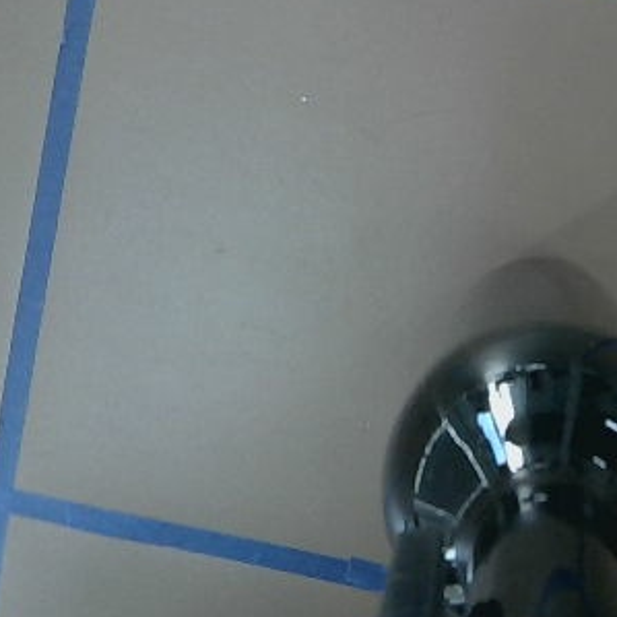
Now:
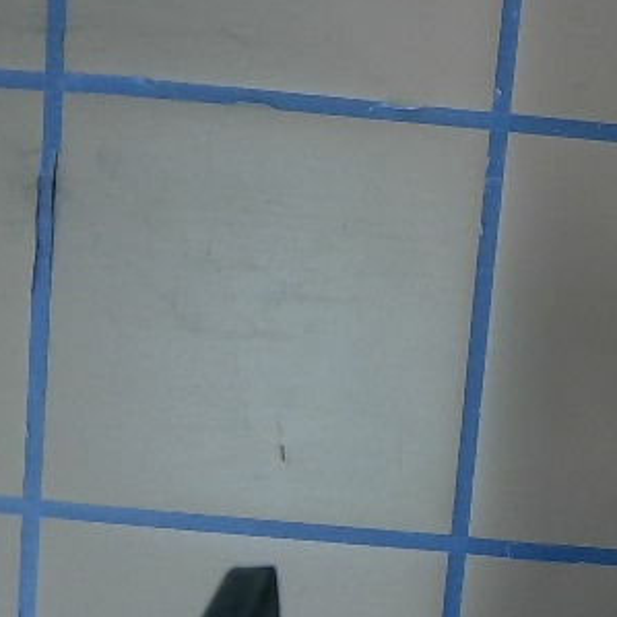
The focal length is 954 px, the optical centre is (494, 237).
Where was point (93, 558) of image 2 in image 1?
out of view
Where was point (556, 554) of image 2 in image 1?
[137, 530]
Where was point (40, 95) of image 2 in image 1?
out of view
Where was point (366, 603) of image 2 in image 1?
out of view
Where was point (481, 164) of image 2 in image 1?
out of view
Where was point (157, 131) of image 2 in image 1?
out of view
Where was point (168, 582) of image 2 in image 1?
out of view
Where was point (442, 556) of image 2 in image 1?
out of view
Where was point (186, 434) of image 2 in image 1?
out of view
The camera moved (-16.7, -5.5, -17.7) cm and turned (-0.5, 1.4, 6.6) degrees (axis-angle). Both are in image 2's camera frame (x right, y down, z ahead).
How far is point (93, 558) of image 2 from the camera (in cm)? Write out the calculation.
Match in image 1: out of view, so can't triangulate
Depth ≈ 53.9 cm
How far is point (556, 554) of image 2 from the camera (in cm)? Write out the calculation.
Match in image 1: (137, 530)
Lens distortion: small
Without the rotation = (137, 530) rotated by (0.5, -1.4, -6.6) degrees = (147, 564)
Shift in x = 147 - 556 = -409 px
Pixels from centre = 147 - 494 = -347 px
Depth = (focal length · move right - pixels from centre · move ahead) / shift = (954 · (-16.7) - (-347) · (-17.7)) / (-409) = (-15931.8 - 6141.9) / (-409) = -22073.7 / (-409) = 54.0 cm
